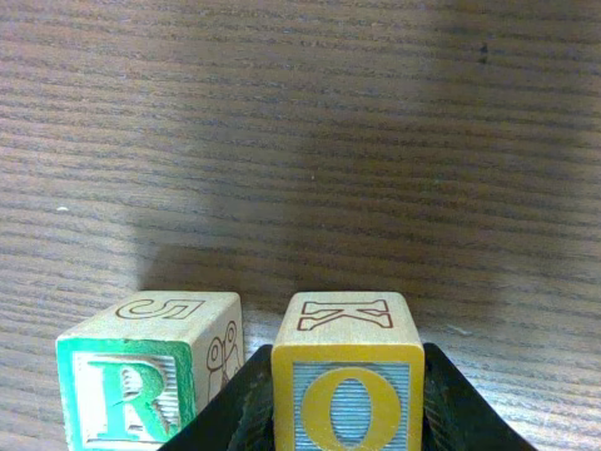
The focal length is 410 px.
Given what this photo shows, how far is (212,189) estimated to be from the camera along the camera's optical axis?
0.109m

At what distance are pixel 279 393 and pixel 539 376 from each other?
71 millimetres

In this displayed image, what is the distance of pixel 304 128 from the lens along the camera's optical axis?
10.2 centimetres

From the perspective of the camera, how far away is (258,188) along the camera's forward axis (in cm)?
10.7

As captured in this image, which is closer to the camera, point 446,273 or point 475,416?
point 475,416

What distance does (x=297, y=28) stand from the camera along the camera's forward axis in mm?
99

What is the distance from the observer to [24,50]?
113 millimetres

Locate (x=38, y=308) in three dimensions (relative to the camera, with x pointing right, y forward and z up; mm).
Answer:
(-76, 125, -24)

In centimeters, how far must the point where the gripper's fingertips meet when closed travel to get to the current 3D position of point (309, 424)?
1.8

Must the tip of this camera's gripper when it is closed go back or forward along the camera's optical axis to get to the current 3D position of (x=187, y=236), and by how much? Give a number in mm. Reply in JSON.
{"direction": "forward", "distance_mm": 18}

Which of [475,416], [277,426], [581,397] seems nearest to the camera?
[475,416]

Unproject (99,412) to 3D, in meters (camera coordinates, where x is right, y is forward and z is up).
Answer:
(-0.042, 0.090, -0.040)

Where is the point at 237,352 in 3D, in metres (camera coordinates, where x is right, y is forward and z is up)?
(-0.017, 0.110, -0.034)

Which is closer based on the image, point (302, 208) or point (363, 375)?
point (363, 375)

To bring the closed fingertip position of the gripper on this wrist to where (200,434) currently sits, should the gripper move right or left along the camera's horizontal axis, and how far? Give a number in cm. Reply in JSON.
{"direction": "left", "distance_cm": 2.3}

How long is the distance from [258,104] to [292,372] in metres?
0.064

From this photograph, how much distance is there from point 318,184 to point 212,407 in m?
0.057

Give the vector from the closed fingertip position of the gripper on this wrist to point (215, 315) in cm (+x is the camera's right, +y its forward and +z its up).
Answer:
(-2.8, 0.4, 1.3)

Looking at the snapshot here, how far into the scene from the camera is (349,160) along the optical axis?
101 mm

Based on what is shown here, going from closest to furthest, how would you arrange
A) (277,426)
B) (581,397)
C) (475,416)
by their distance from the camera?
1. (475,416)
2. (277,426)
3. (581,397)

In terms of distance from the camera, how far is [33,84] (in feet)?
0.373

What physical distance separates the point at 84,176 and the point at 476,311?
11.0 cm

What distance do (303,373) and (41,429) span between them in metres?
0.103

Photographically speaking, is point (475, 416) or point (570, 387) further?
point (570, 387)

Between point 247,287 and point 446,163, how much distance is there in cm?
6.1

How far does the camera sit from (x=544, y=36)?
0.290ft

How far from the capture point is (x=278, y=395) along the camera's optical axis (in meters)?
0.079
